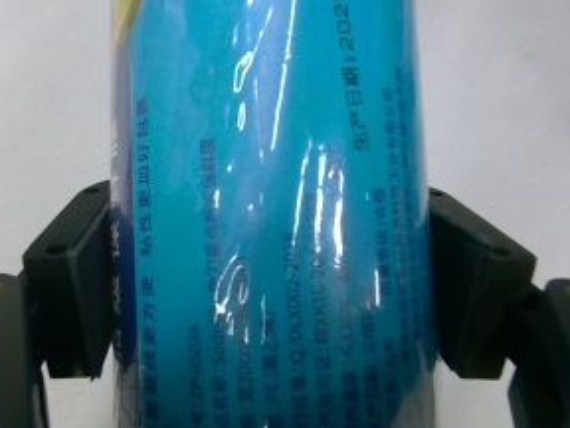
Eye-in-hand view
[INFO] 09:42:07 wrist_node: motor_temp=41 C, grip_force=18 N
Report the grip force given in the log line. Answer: 18 N
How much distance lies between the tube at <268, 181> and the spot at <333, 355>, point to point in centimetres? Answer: 2.7 cm
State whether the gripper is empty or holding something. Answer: The gripper is holding a blue package wrapped in clear plastic.
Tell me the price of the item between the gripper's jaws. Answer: Can't tell from the photo
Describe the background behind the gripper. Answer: A plain, pale grey surface
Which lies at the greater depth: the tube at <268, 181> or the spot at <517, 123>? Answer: the spot at <517, 123>
